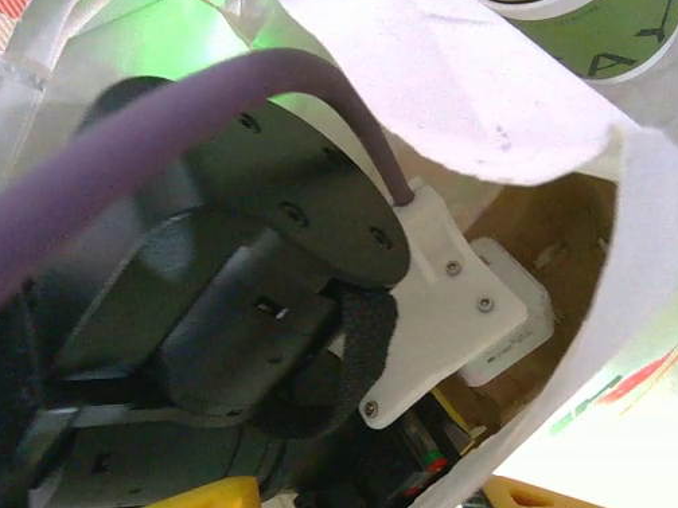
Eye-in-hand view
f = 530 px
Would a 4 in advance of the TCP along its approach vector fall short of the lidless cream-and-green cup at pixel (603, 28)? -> yep
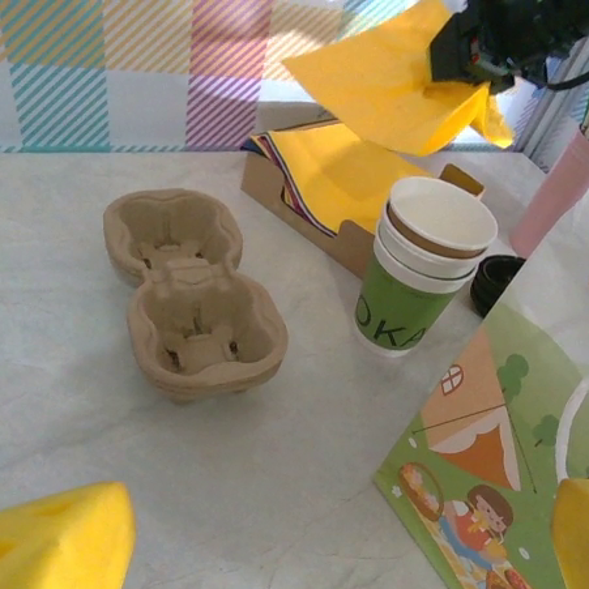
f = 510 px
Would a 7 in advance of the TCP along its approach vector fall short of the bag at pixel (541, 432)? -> nope
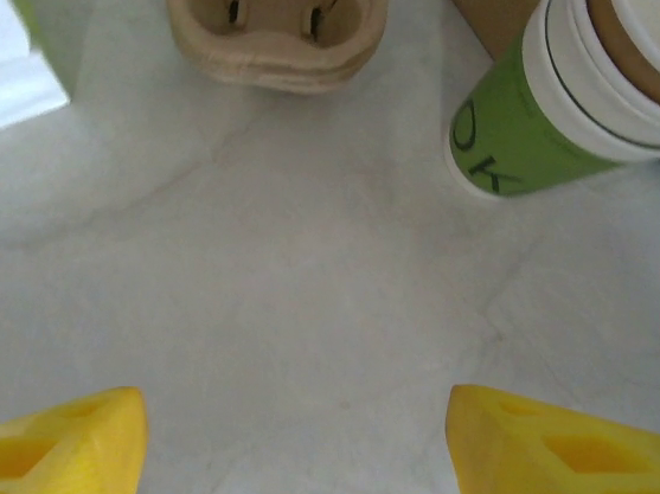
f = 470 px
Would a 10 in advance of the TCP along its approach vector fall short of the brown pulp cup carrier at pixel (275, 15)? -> nope
